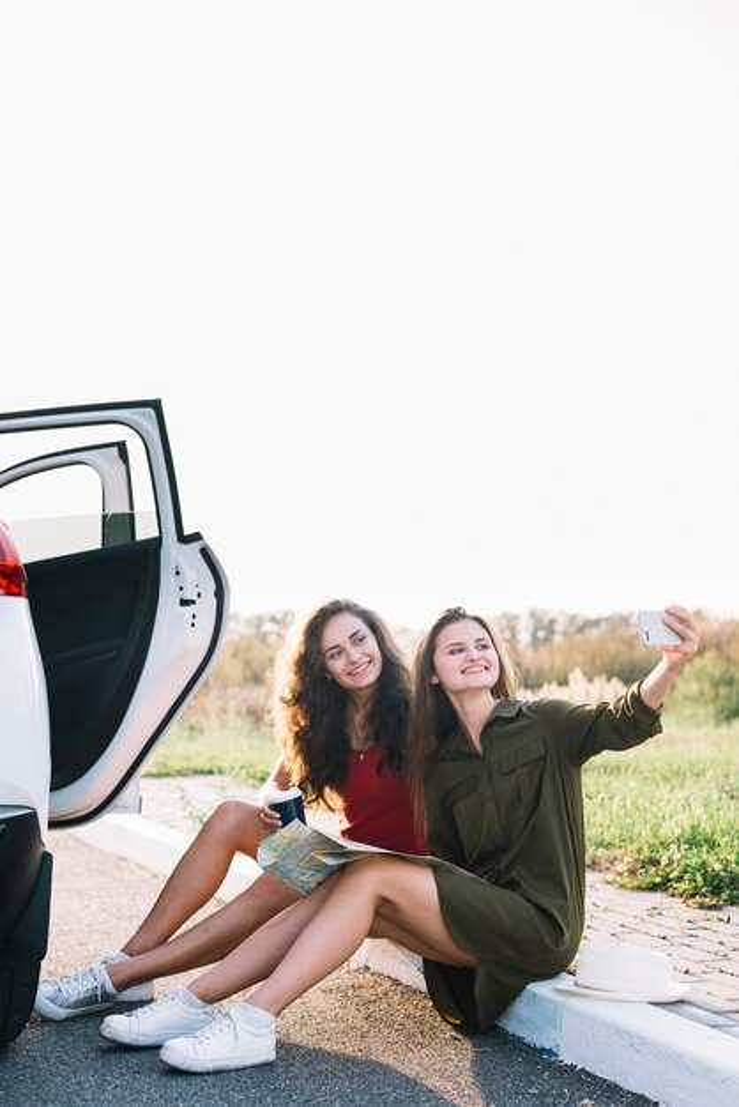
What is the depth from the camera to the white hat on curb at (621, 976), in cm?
397.3
